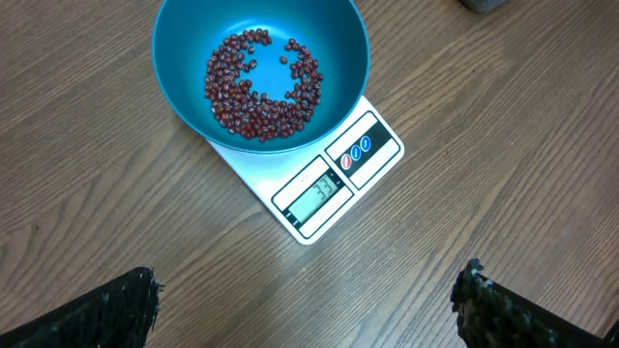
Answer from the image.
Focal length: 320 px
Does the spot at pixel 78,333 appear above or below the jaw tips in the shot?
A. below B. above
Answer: A. below
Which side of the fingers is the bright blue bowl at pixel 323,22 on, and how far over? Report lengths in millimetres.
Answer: right by 12 millimetres
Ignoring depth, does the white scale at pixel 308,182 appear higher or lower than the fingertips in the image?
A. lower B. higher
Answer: B. higher
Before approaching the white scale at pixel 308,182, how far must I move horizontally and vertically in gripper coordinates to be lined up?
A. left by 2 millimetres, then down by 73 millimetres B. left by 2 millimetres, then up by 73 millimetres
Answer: A. left by 2 millimetres, then down by 73 millimetres
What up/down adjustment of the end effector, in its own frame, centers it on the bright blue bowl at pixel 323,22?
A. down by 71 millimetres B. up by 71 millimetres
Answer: B. up by 71 millimetres
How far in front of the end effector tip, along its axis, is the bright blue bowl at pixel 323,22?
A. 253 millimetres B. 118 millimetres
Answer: A. 253 millimetres
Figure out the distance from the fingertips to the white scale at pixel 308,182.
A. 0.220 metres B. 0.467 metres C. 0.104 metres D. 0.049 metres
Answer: A. 0.220 metres
